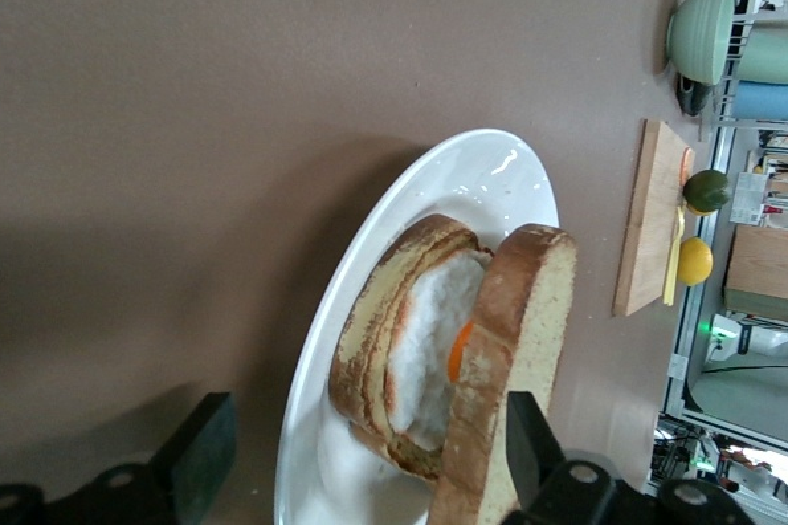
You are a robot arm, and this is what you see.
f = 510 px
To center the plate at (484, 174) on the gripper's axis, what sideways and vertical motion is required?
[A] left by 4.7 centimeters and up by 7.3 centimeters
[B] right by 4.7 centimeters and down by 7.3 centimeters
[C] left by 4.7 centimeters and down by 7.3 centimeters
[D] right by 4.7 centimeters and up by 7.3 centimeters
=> D
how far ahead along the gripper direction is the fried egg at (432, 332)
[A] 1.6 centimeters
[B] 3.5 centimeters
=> B
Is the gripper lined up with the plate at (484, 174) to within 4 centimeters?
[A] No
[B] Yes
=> A
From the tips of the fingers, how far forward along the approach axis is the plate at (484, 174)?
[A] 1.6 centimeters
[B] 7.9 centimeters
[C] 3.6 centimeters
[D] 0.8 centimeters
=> B
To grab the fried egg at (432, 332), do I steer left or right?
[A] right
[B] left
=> A
